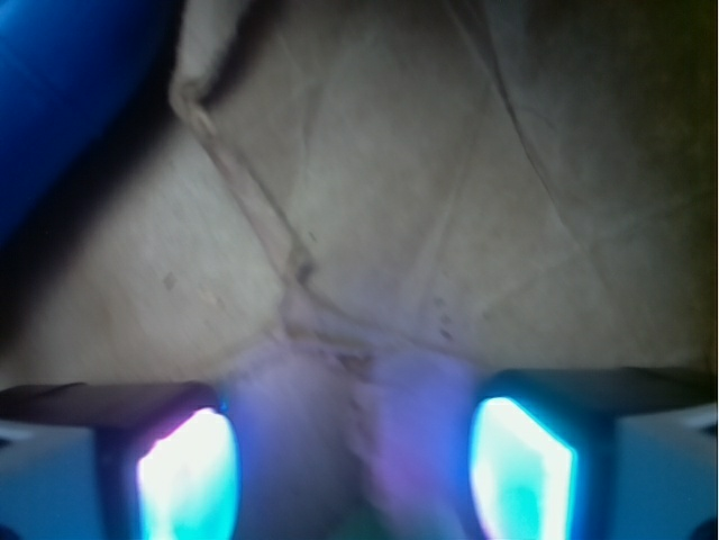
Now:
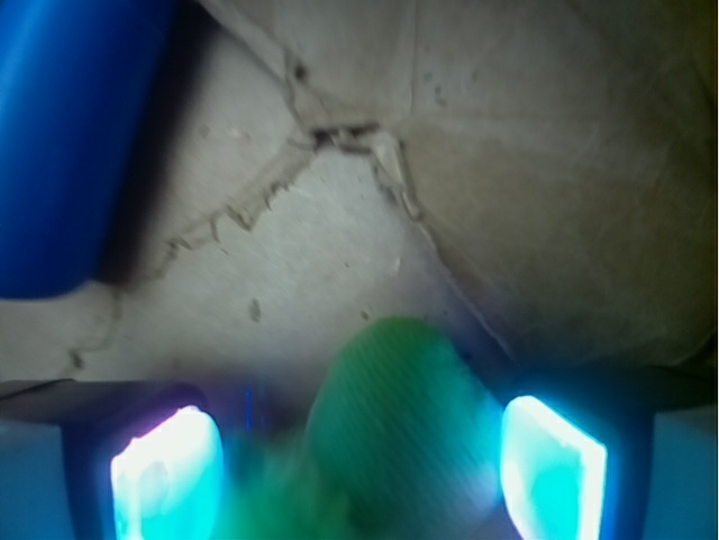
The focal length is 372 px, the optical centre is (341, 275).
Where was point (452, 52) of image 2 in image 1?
[469, 284]
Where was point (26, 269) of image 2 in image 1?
out of view
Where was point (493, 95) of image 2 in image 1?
[500, 342]
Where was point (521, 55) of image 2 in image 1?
[537, 308]
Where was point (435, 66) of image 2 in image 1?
[449, 295]
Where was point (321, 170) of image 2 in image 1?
[296, 371]
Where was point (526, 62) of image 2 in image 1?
[539, 316]
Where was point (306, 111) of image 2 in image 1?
[298, 306]
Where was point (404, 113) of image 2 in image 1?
[406, 337]
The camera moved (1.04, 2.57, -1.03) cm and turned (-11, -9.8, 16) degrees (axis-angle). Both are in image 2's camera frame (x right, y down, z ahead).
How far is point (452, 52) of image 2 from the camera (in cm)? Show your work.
Match in image 1: (469, 284)
Lens distortion: too large to triangulate
Depth ≈ 7.2 cm
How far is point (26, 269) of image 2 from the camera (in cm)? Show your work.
Match in image 1: out of view, so can't triangulate
Depth ≈ 6.0 cm
